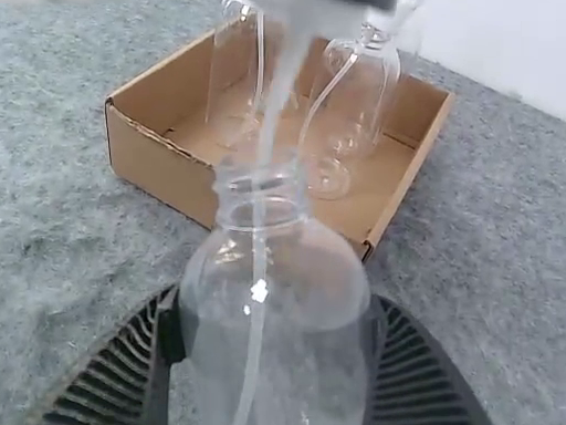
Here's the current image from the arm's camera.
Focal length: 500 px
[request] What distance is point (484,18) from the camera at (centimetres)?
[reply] Its depth is about 48.2 cm.
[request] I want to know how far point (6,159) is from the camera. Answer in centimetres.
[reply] Somewhere near 29.4 cm.
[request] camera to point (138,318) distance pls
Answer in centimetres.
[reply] Maybe 11.3 cm.
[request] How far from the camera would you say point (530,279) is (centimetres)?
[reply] Roughly 30.8 cm from the viewpoint.
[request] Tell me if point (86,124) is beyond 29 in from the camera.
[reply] Nope.
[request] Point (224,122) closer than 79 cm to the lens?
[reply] Yep.
